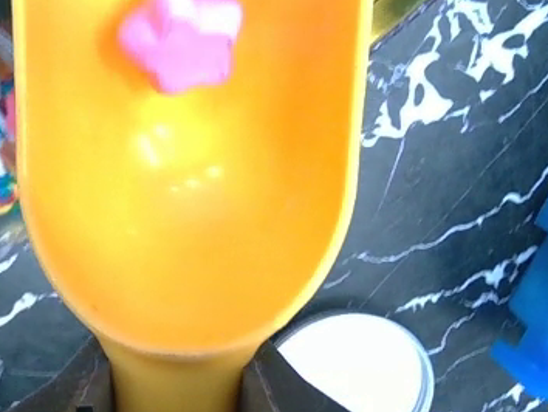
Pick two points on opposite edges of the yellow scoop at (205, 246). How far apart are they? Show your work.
True size ≈ 5.3 cm
Endpoints: (34, 246), (339, 246)
Size in the image = 339 − 34 = 305 px
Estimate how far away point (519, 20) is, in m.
0.27
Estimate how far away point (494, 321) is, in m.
0.31
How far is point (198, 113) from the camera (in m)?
0.14
